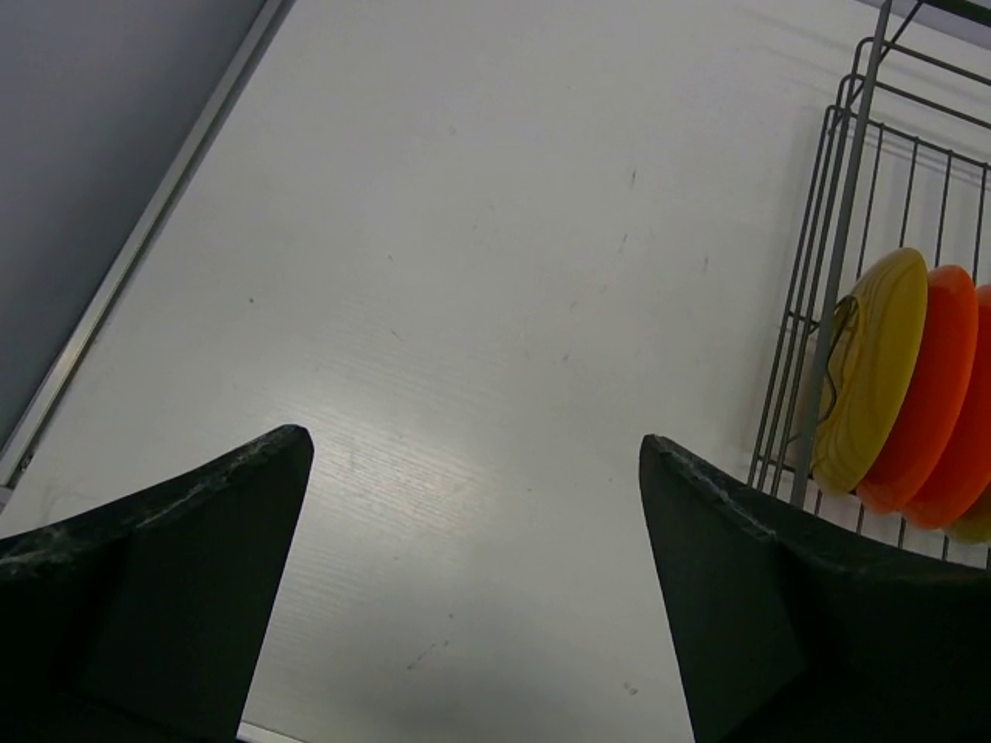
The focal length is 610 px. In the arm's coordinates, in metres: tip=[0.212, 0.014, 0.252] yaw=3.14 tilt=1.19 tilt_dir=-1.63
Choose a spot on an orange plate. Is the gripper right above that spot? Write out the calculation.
Orange plate: at (937, 390)
Where the gripper would land: (433, 518)
Offset right in the picture ≈ 0.235 m
Offset up in the picture ≈ 0.052 m
Picture right, in the arm's axes = (cos(yaw), sin(yaw)) = (cos(3.14), sin(3.14)) = (-1.000, 0.002)
Picture up, in the arm's axes = (-sin(yaw), cos(yaw)) = (-0.002, -1.000)
Move = offset right × picture right + offset up × picture up = 0.235 × (-1.000, 0.002) + 0.052 × (-0.002, -1.000) = (-0.235, -0.052) m
Target = tip + move = (0.212, 0.014) + (-0.235, -0.052) = (-0.023, -0.038) m
Distance to move = √((-0.235)² + (-0.052)²) = 0.241 m
Lined up (within 0.02 m)? 0.241 ≥ 0.02, so no
